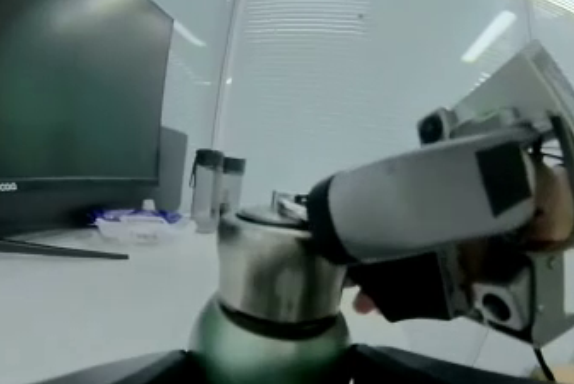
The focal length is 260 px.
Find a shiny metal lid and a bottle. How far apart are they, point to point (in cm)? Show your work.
Shiny metal lid: at (273, 277), depth ≈ 5.3 cm
Bottle: at (269, 338), depth ≈ 5.3 cm
Offset across the image ≈ 1.4 cm
Depth offset = 5.3 − 5.3 = 0.0 cm
Distance = √(offset across the image² + depth offset²) = √(1.4² + 0.0²) = 1.4 cm
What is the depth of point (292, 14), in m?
0.797
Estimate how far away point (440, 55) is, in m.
0.672
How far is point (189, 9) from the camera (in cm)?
63.6
